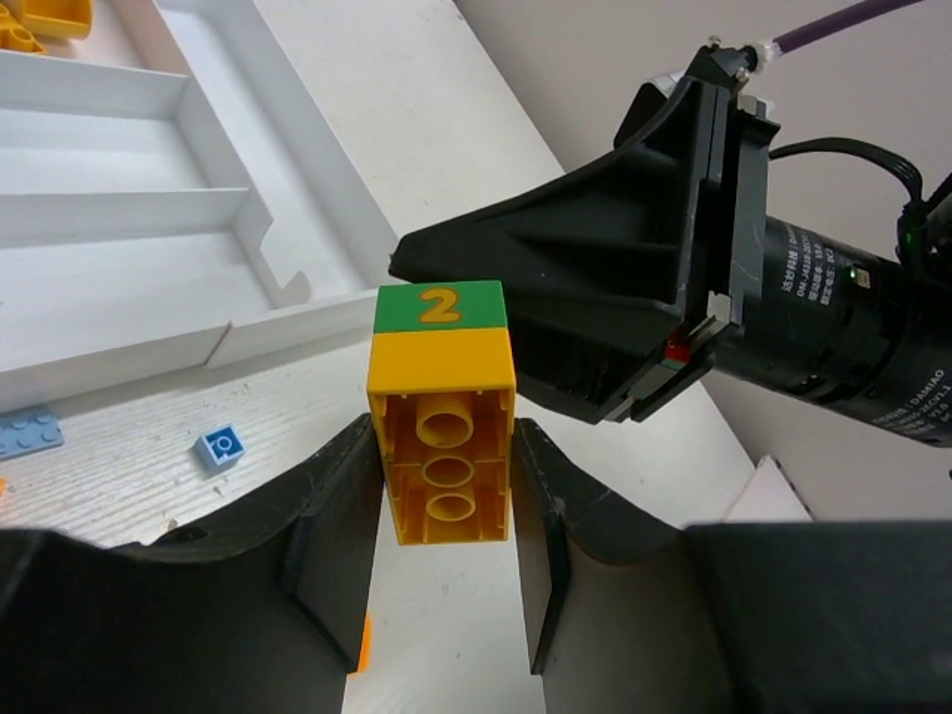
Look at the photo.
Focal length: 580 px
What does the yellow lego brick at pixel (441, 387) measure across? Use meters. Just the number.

0.030

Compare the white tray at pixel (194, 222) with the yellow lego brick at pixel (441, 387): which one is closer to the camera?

yellow lego brick

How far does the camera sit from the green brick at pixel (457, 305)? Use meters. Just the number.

0.135

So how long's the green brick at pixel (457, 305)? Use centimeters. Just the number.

2.9

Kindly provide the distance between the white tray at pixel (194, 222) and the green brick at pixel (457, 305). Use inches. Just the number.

9.4

